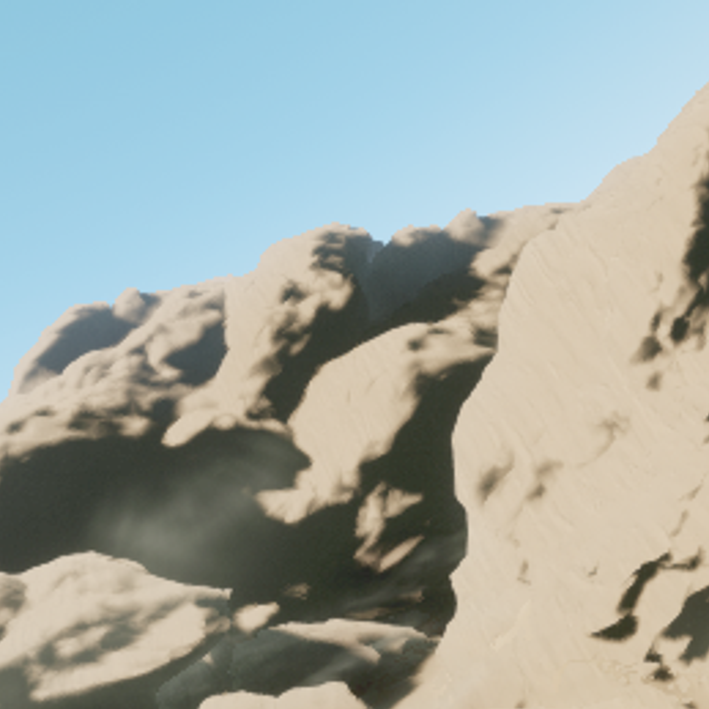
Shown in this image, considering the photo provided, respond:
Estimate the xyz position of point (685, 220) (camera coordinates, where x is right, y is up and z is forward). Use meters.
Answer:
(22.70, 8.75, 65.99)

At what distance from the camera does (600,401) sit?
73013 mm

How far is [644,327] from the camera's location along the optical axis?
69.4 m

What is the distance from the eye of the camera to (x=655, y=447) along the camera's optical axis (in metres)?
68.1

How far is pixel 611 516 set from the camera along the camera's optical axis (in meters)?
68.0

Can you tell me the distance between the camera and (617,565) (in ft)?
204

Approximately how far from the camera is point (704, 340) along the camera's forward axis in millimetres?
67457

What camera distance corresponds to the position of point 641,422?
70.1m

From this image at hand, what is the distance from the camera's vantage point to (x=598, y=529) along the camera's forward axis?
6943cm

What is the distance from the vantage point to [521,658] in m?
66.2
